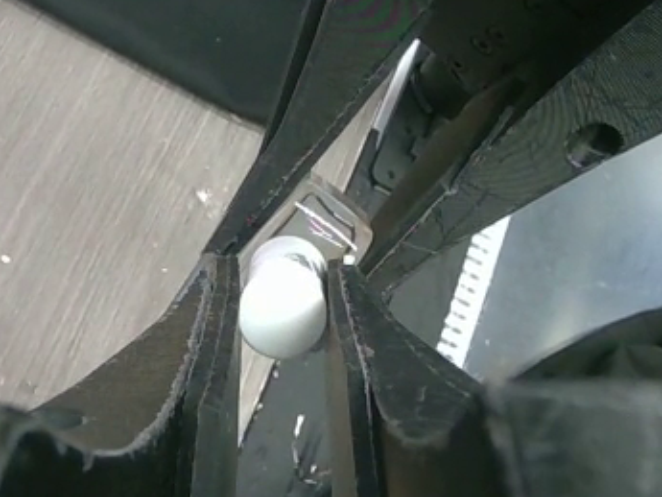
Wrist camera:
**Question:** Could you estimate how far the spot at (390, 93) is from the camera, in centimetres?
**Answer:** 58.7 centimetres from the camera.

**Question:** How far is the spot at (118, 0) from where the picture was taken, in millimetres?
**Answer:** Somewhere near 525 millimetres.

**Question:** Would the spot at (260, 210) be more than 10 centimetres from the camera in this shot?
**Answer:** yep

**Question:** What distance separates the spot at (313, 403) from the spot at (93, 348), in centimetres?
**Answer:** roughly 15.1 centimetres

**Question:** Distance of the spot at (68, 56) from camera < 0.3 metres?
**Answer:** nope

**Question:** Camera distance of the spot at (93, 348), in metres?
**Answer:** Looks like 0.489 metres.

